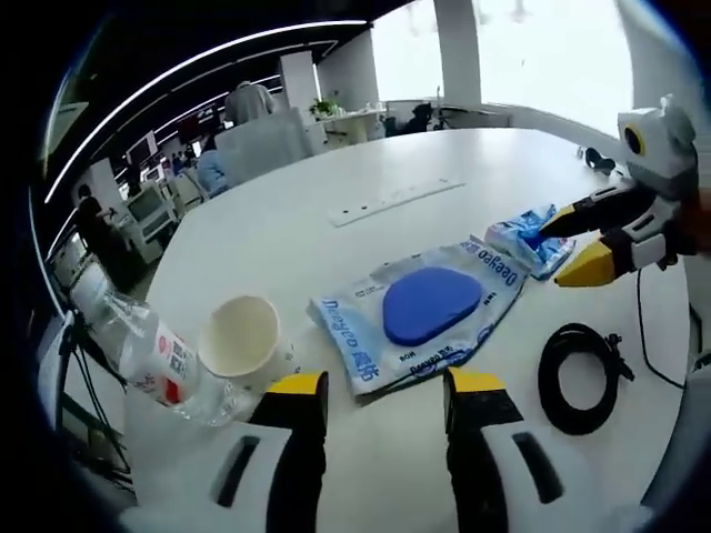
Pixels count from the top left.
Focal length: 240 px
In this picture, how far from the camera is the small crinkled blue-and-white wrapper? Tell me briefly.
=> 24.2 cm or so.
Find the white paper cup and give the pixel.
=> 241,339
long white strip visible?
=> yes
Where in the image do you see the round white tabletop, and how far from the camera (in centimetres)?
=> 333,167, 65.2 cm
